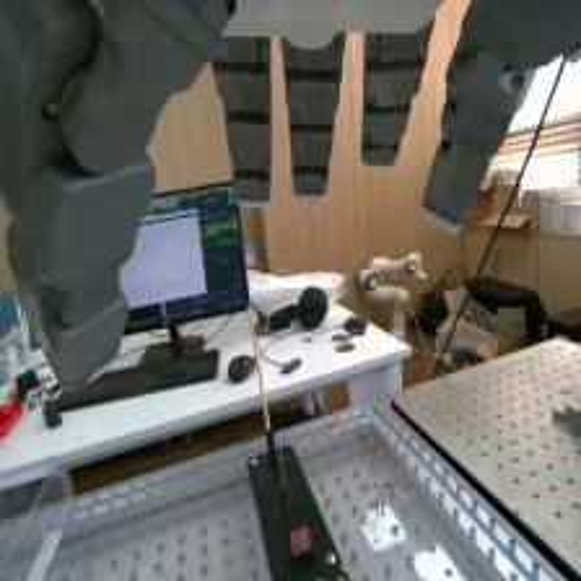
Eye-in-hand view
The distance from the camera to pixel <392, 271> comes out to 9.5 ft.
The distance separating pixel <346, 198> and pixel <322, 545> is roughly 8.5 ft.
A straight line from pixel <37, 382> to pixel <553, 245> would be 9.9 ft long.
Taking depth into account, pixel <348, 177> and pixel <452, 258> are 3.9 ft apart.
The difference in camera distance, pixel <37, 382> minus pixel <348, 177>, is -5.7 ft.
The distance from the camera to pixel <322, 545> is 1.2 ft.
